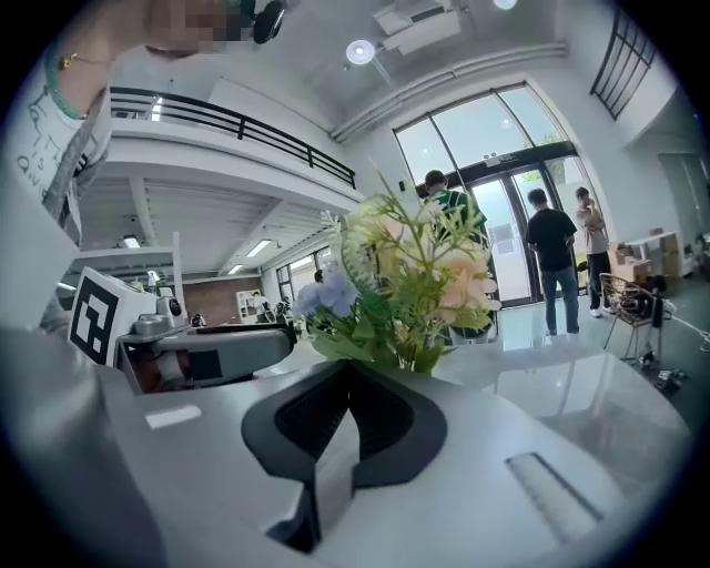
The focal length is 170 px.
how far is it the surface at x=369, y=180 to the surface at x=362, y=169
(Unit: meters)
0.41 metres

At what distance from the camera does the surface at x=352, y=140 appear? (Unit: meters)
3.62 metres

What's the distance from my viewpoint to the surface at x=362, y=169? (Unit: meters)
3.56 metres

